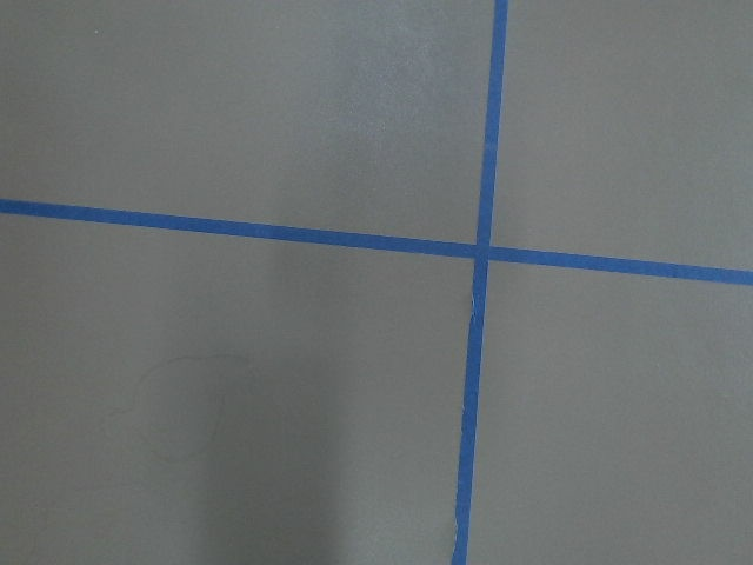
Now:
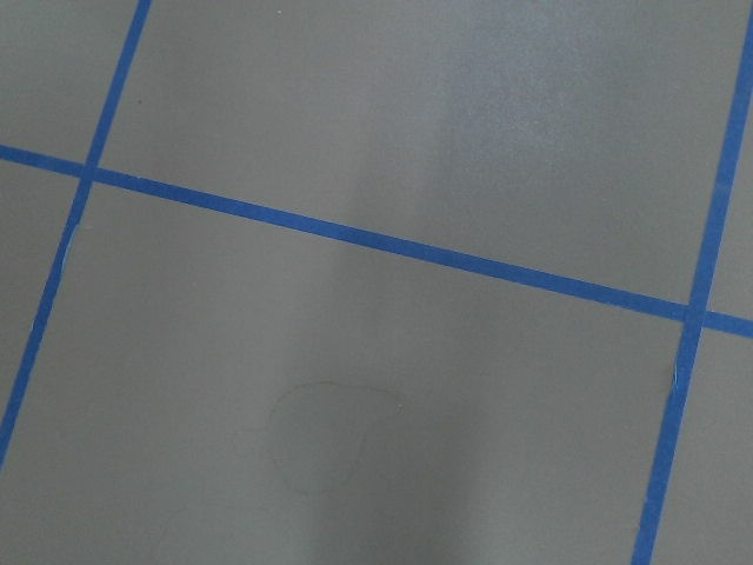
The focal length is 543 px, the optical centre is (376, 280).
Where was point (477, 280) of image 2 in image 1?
[304, 248]
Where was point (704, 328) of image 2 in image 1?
[490, 261]
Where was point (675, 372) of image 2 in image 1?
[473, 300]
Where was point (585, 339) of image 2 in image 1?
[399, 284]
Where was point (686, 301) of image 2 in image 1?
[474, 241]
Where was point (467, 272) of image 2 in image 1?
[295, 242]
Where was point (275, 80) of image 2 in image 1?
[103, 95]
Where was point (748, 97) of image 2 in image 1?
[501, 72]
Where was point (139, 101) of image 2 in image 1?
out of view
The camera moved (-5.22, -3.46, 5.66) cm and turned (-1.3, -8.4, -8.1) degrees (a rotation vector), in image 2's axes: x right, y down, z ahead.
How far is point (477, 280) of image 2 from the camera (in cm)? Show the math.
Match in image 1: (304, 248)
Lens distortion: small
Without the rotation = (304, 248) rotated by (1.3, 8.4, 8.1) degrees = (390, 232)
Disparity in x = 390 - 477 = -87 px
Pixels from centre = 390 - 376 = 14 px
Depth = (focal length * move right - pixels from centre * move ahead) / disparity = (543 * (-5.22) - 14 * 5.66) / (-87) = (-2834.46 - 79.24) / (-87) = -2913.7 / (-87) = 33.5 cm
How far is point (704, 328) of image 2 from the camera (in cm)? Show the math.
Match in image 1: (490, 261)
Lens distortion: small
Without the rotation = (490, 261) rotated by (1.3, 8.4, 8.1) degrees = (579, 270)
Disparity in x = 579 - 704 = -125 px
Pixels from centre = 579 - 376 = 203 px
Depth = (focal length * move right - pixels from centre * move ahead) / disparity = (543 * (-5.22) - 203 * 5.66) / (-125) = (-2834.46 - 1148.98) / (-125) = -3983.44 / (-125) = 31.9 cm
